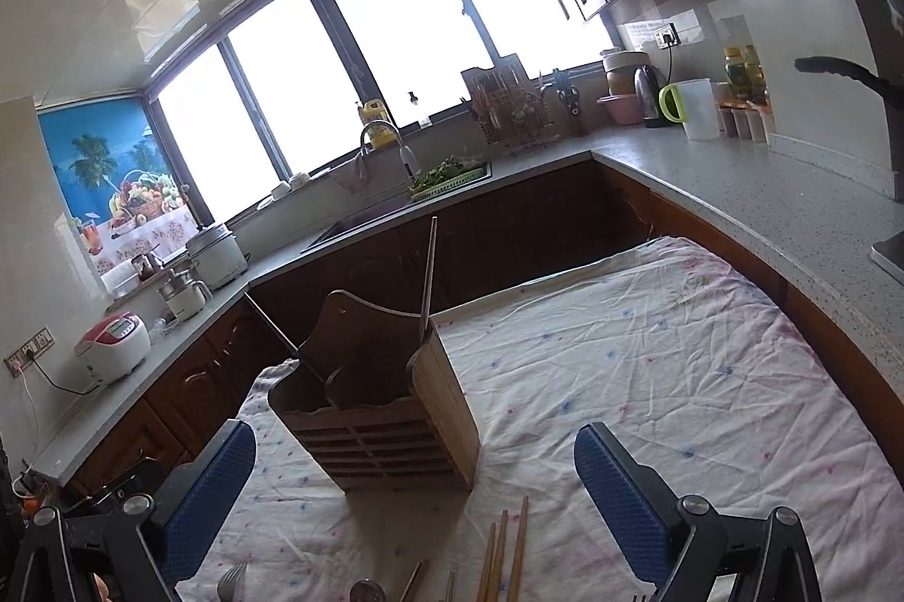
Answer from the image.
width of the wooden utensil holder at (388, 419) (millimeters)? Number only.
190
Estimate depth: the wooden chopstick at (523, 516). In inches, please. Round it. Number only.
10
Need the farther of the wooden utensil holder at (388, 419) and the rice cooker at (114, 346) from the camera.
rice cooker
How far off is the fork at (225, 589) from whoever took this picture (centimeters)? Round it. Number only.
27
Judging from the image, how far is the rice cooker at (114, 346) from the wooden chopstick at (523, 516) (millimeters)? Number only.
1358
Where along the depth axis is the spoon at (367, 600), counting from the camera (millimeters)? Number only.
236
